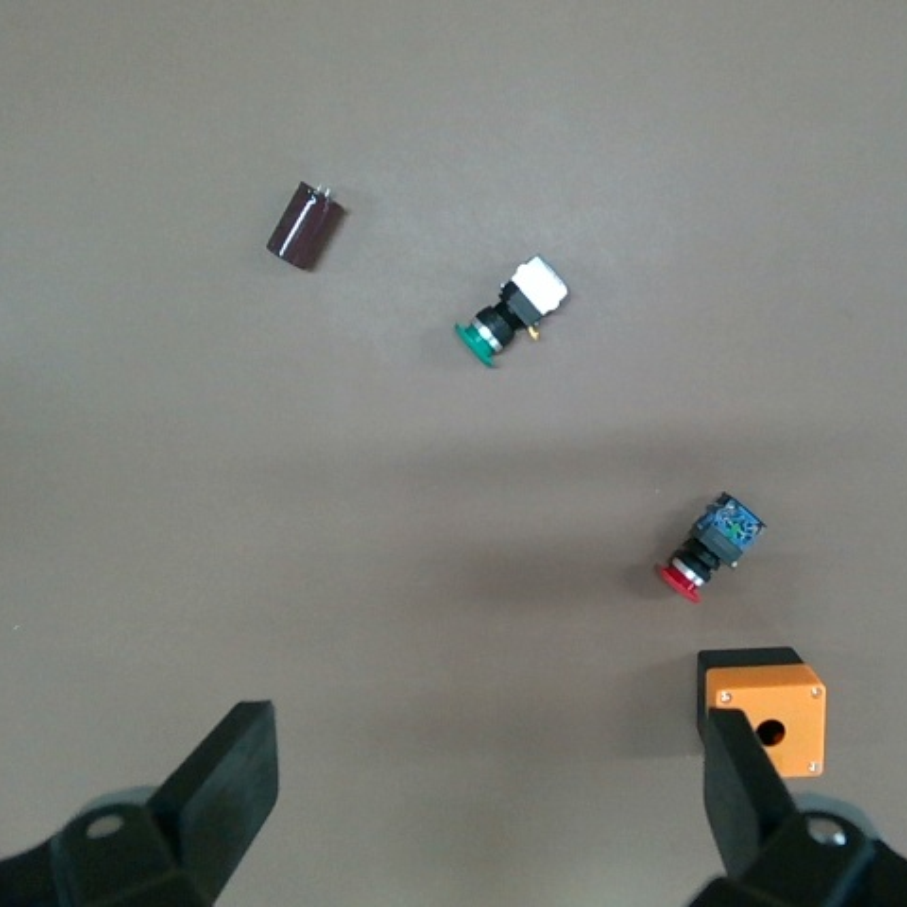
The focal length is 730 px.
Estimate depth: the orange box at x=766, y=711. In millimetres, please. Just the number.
513
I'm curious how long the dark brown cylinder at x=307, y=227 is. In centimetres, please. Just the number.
5.4
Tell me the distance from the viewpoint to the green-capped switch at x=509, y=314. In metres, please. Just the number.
0.499
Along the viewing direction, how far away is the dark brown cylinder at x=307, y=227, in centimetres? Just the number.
48.7
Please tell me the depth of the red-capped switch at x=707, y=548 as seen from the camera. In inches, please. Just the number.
21.1
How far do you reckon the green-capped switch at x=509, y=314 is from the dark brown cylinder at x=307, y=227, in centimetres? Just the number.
14.6
